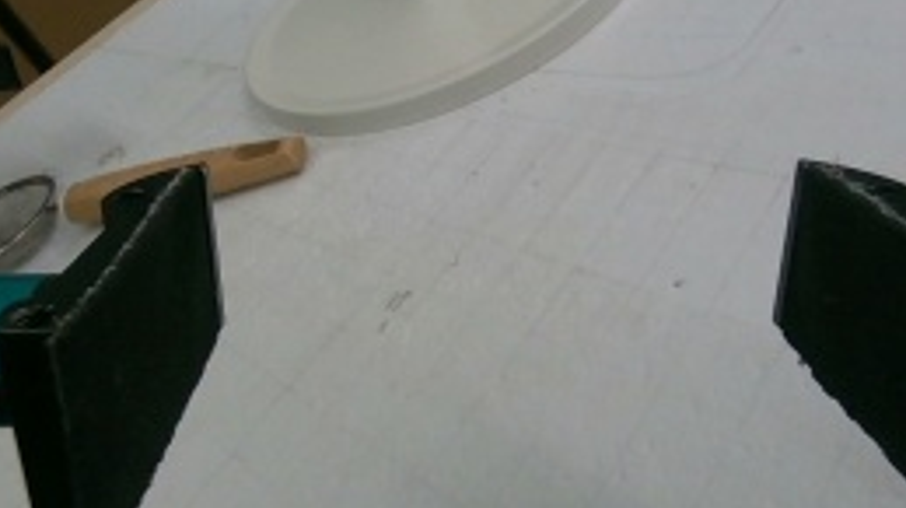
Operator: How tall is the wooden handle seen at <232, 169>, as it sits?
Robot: Approximately 19mm.
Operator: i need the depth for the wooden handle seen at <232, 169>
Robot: Approximately 314mm.
